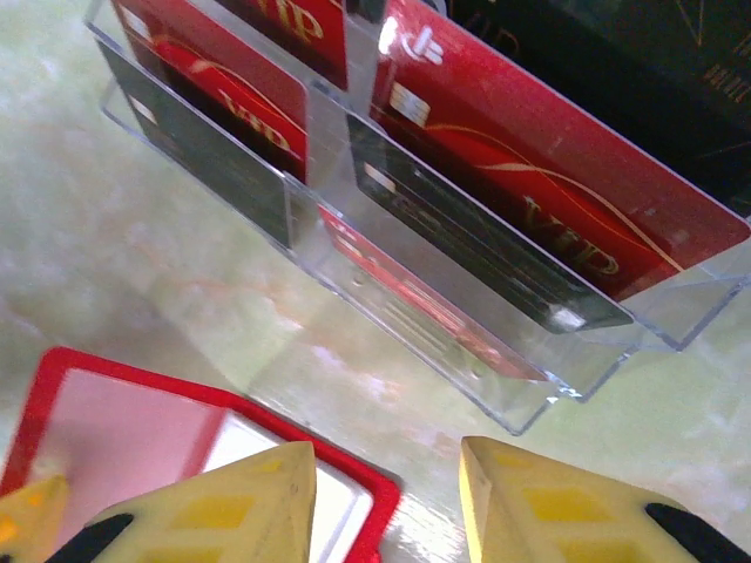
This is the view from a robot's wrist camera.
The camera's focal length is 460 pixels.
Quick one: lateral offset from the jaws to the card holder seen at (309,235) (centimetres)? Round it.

3 centimetres to the left

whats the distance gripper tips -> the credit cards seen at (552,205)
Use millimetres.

70 millimetres

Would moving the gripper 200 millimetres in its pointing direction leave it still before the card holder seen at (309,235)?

no

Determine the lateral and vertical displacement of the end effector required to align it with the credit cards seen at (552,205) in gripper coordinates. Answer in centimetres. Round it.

4 centimetres to the right / 4 centimetres up

